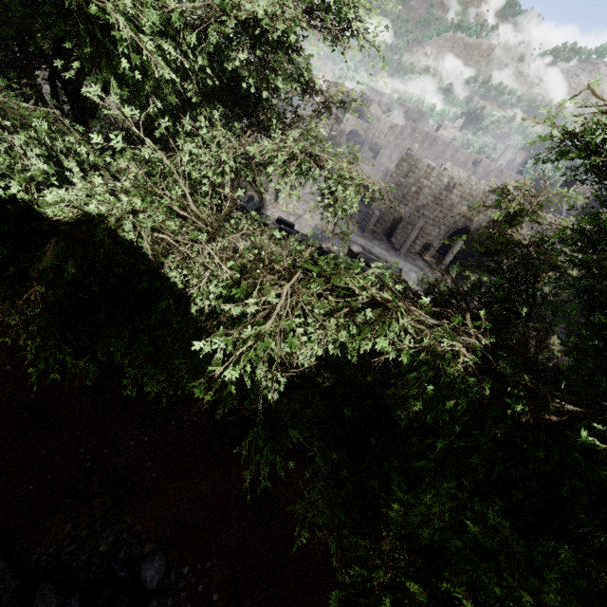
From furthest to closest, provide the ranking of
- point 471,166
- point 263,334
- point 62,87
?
point 471,166 → point 62,87 → point 263,334

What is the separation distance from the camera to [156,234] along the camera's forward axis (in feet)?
13.1

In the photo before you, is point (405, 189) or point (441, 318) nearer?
point (441, 318)

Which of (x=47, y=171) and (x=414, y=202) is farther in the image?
(x=414, y=202)

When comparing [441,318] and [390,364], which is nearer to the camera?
[441,318]

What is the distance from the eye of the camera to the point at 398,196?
26.6 m

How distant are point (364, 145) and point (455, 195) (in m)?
50.3

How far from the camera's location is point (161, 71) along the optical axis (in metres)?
3.86

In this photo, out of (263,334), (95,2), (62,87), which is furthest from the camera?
(62,87)

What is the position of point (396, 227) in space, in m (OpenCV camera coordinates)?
(8.59, -7.02, 27.91)

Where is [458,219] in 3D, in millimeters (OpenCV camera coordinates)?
(13292, -7195, 26016)

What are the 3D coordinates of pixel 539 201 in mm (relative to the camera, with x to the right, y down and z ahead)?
(4914, -2126, 6328)

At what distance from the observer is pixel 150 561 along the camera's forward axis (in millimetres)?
7531

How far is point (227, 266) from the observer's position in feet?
15.4

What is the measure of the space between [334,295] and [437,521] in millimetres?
2573

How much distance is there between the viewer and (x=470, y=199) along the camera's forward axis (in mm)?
25031

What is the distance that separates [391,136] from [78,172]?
246ft

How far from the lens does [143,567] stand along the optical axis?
7.36m

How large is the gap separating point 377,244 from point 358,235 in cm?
184

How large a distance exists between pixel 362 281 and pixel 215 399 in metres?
9.36

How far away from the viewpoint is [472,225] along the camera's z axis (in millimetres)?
25859

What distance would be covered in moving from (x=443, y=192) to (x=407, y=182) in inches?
120

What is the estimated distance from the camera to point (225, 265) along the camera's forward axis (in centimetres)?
474
